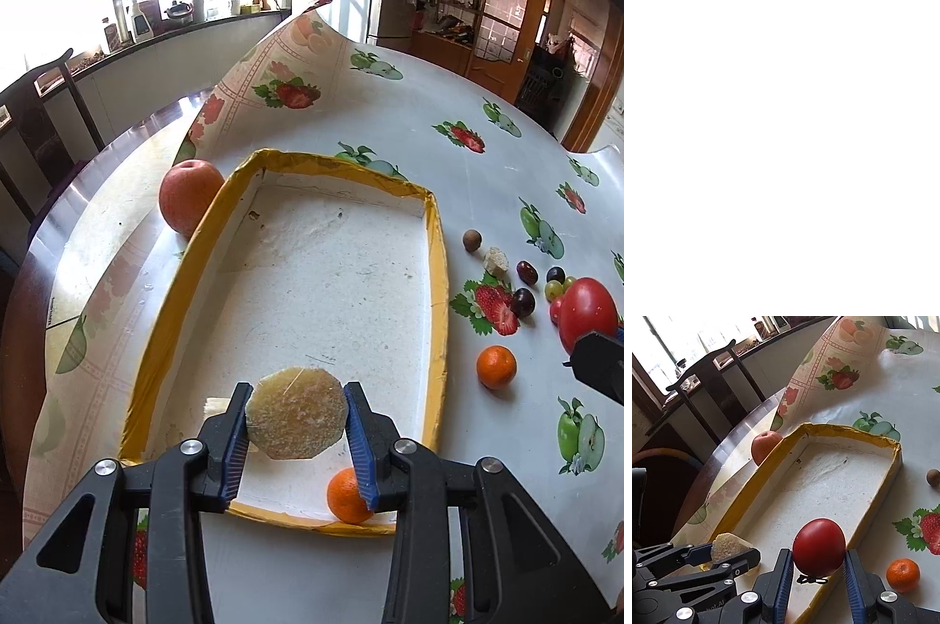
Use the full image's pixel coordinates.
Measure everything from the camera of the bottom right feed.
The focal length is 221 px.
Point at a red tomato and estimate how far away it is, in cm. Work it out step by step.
Position in the image: (818, 547)
Edge pixels: (791, 551), (845, 551)
Size in pixels = 845 − 791 = 54 px
Physical size ≈ 2.9 cm
Depth = focal length × physical size / size in pixels = 221 × 2.9 / 54 = 11.9 cm
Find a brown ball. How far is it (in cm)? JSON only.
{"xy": [933, 477], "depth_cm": 26.0}
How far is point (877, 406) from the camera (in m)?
0.37
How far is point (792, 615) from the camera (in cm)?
23.6
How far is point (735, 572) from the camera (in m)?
0.17
